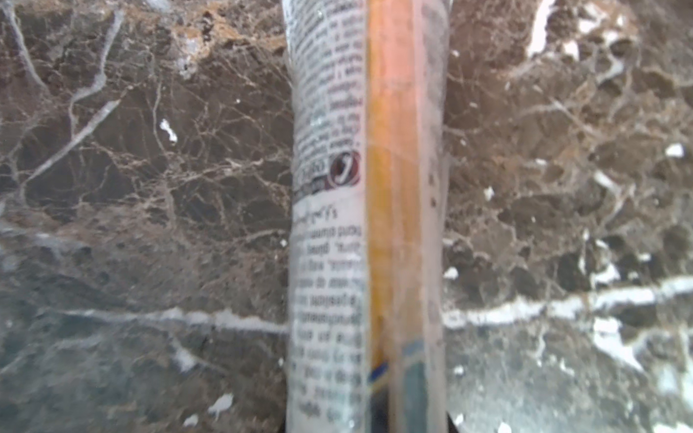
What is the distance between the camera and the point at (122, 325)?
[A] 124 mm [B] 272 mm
[A]
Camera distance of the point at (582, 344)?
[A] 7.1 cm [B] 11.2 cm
[B]
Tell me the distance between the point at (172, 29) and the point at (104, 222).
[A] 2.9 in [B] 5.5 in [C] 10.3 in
[A]
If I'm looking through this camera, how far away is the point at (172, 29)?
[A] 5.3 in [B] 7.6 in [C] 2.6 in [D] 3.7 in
[A]
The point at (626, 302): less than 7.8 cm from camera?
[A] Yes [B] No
[B]
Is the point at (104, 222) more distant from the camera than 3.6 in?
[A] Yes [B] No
[A]
